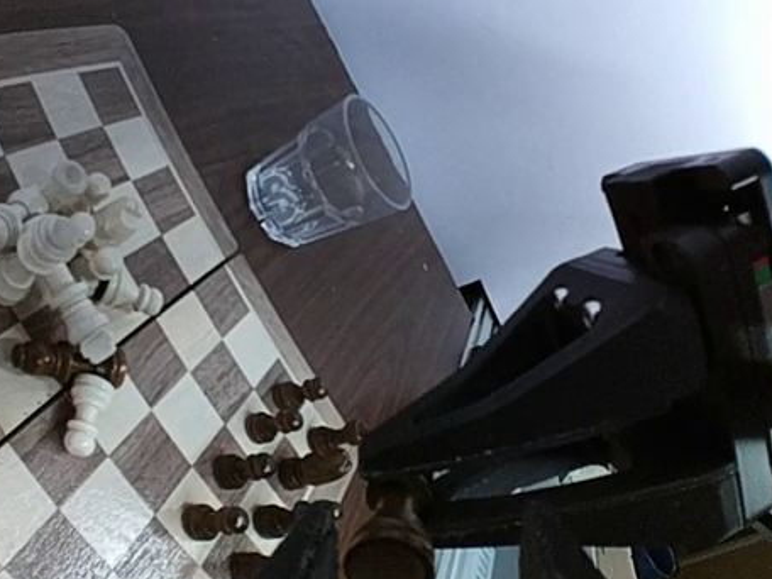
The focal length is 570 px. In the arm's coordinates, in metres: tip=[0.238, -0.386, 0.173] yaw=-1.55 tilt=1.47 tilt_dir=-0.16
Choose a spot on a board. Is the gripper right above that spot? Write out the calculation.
Board: at (31, 530)
Where the gripper would land: (431, 528)
Error right in the image ≈ -0.015 m
Error up in the image ≈ 0.008 m
Image right, in the arm's axes = (cos(yaw), sin(yaw)) = (cos(-1.55), sin(-1.55)) = (0.021, -1.000)
Image up, in the arm's axes = (-sin(yaw), cos(yaw)) = (1.000, 0.021)
Move = error right · image right + error up · image up = -0.015 · (0.021, -1.000) + 0.008 · (1.000, 0.021) = (0.008, 0.015) m
New position = tip + move = (0.238, -0.386) + (0.008, 0.015) = (0.246, -0.371) m
Length of the move = √(0.008² + 0.015²) = 0.017 m
Lined up (within 0.02 m)? 0.017 < 0.02, so yes
